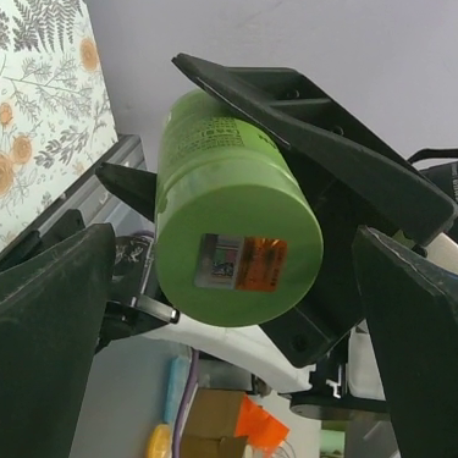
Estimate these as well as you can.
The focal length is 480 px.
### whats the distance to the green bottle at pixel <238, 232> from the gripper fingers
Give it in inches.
0.6 in

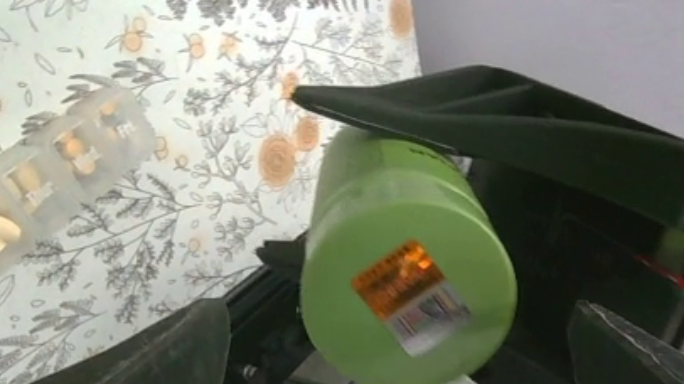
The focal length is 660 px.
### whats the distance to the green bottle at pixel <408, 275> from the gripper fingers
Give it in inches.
0.4 in

